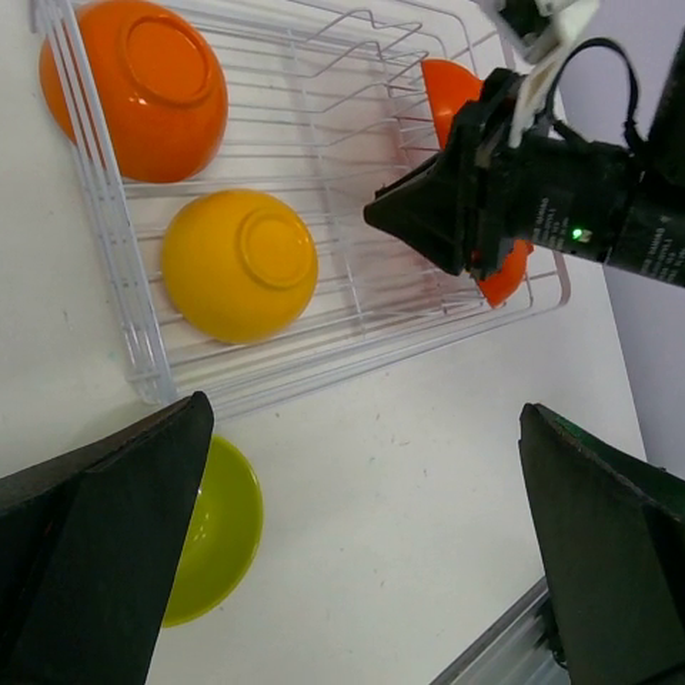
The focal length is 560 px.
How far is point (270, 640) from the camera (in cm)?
41.3
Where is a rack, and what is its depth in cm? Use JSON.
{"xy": [328, 110], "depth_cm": 51.7}
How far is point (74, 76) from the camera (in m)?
0.32
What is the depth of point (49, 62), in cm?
33.1
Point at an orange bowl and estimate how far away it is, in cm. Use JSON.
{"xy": [157, 74], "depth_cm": 33.2}
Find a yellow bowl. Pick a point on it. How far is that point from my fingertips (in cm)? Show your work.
Where the fingertips would meet: at (363, 412), depth ≈ 14.9 cm
Yellow bowl: at (240, 263), depth ≈ 35.3 cm
Forward = object depth - fingertip depth = 35.3 - 14.9 = 20.4 cm
Right of the fingertips ≈ -8.6 cm
Down from the fingertips ≈ -7.0 cm
Distance = sqrt(forward^2 + right^2 + down^2) = sqrt(20.4^2 + (-8.6)^2 + (-7.0)^2) = 23.2 cm
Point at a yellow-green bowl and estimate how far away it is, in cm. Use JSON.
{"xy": [224, 528], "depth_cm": 37.5}
